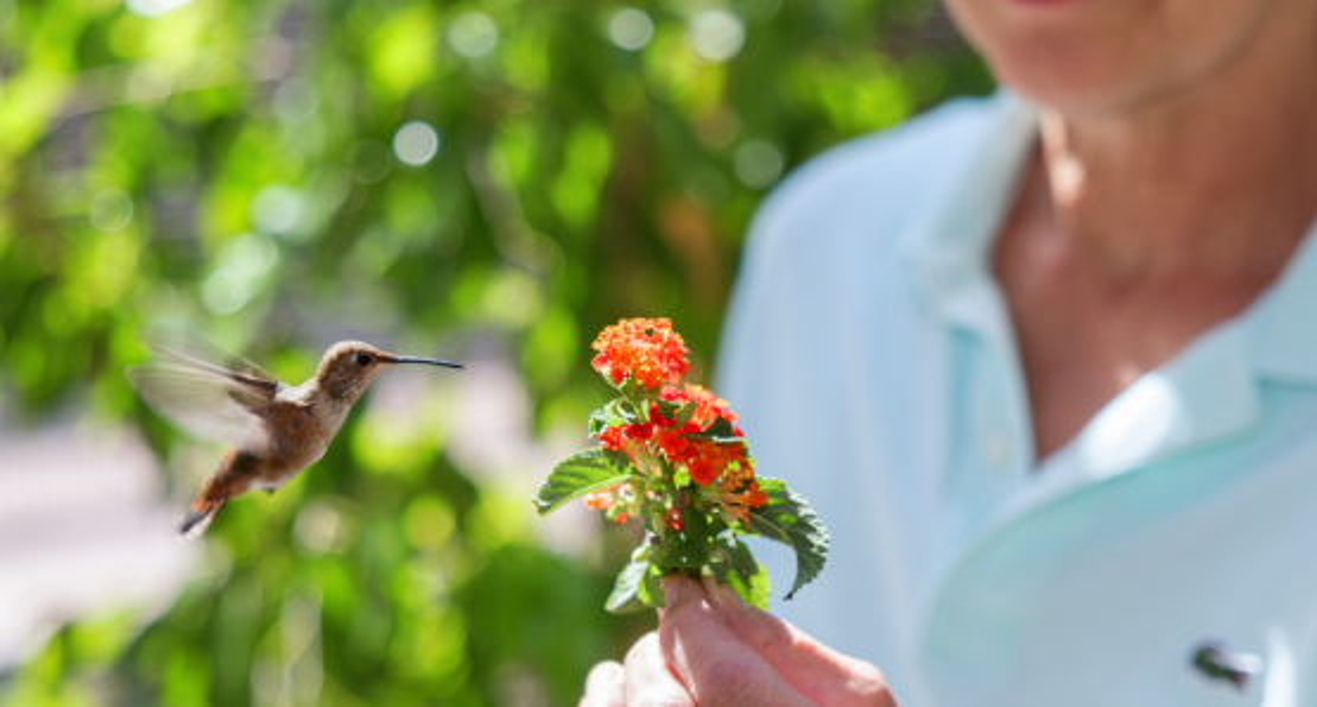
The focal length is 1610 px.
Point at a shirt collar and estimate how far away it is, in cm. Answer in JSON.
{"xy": [969, 212], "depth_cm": 72.6}
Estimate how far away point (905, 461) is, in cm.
70.3
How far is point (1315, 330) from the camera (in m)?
0.567
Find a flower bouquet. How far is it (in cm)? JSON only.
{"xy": [679, 478], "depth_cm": 37.7}
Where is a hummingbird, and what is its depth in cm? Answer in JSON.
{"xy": [257, 411], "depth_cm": 42.5}
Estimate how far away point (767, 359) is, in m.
0.807
